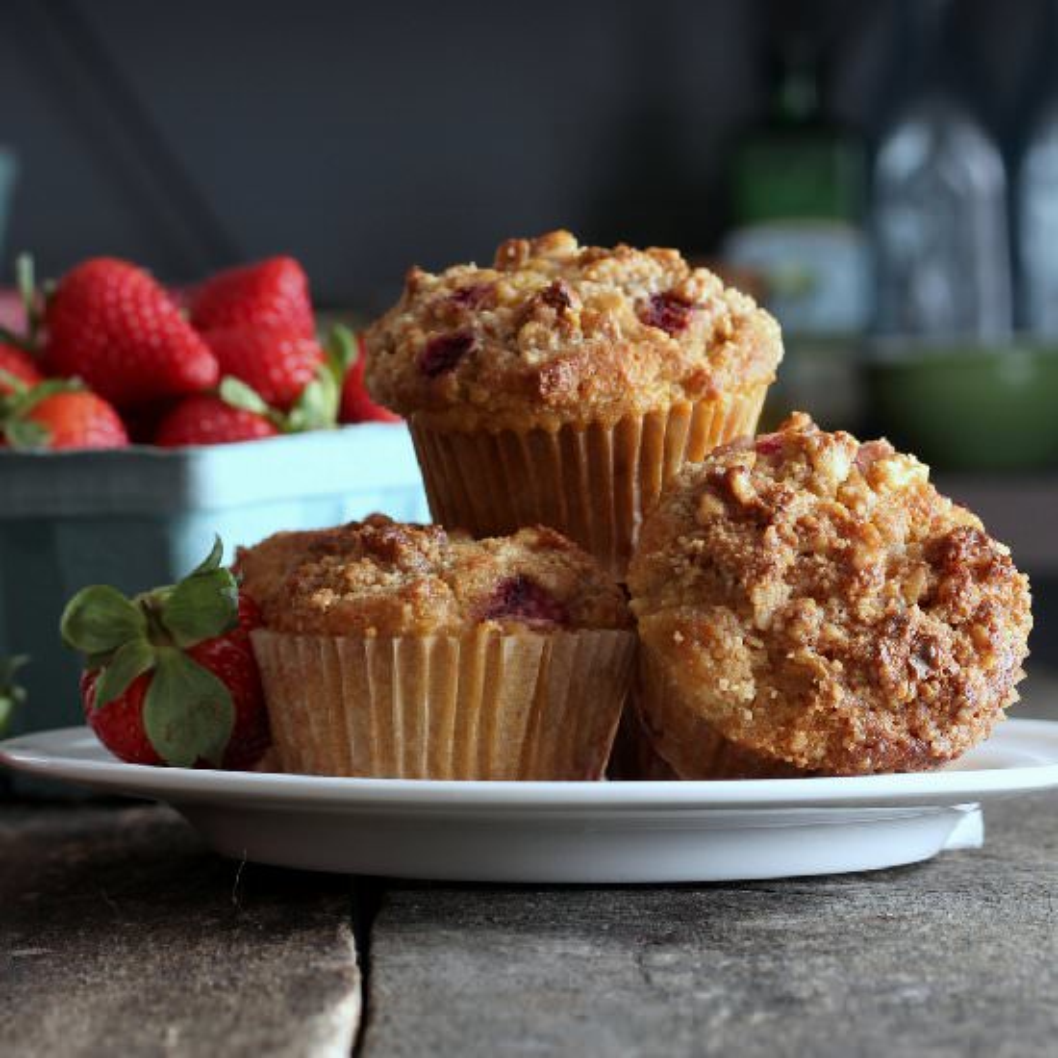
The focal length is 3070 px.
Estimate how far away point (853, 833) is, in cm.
52.9
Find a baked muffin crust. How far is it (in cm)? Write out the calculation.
Position in the image: (566, 339)
Edge pixels: (370, 351), (778, 327)
Size in pixels = √((778 - 370)² + (351 - 327)²) = 409 px
True size ≈ 7.6 cm
Distance = focal length · true size / size in pixels = 3070 · 7.6 / 409 = 57.0 cm
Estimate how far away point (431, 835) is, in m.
0.520
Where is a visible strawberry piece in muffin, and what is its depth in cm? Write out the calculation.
Position in the image: (526, 604)
Edge pixels: (491, 599), (568, 612)
Size in pixels = √((568 - 491)² + (612 - 599)²) = 78 px
True size ≈ 1.4 cm
Distance = focal length · true size / size in pixels = 3070 · 1.4 / 78 = 55.1 cm
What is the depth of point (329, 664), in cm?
54.5
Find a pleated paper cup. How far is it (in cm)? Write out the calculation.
Position in the image: (445, 703)
Edge pixels: (268, 703), (622, 703)
Size in pixels = 622 - 268 = 354 px
True size ≈ 6.3 cm
Distance = focal length · true size / size in pixels = 3070 · 6.3 / 354 = 54.6 cm
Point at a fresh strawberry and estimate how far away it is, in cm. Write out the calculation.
Position in the image: (172, 670)
Edge pixels: (99, 585), (252, 766)
Size in pixels = √((252 - 99)² + (766 - 585)²) = 237 px
True size ≈ 4.3 cm
Distance = focal length · true size / size in pixels = 3070 · 4.3 / 237 = 55.7 cm
